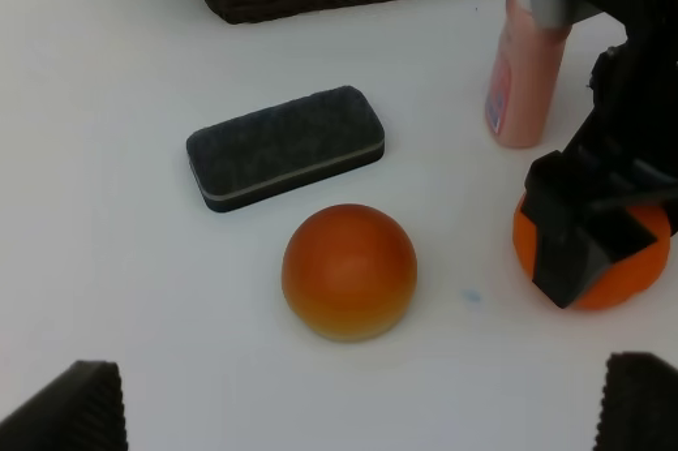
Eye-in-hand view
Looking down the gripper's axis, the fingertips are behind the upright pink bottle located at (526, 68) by 315 mm.
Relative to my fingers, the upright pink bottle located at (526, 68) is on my right.
